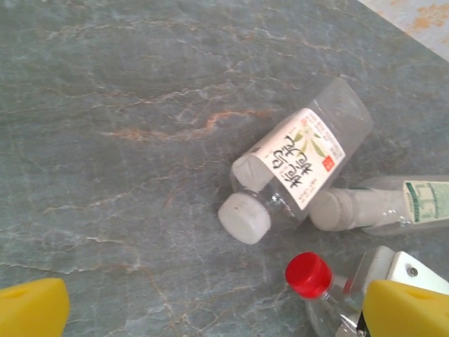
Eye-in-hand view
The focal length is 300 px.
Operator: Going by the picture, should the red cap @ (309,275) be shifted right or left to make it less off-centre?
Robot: left
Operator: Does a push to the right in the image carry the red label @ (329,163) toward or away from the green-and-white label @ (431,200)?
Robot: toward
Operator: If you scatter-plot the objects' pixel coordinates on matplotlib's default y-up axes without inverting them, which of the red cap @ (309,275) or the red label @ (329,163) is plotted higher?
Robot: the red cap
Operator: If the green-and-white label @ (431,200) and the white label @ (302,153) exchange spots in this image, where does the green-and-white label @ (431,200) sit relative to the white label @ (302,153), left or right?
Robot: left
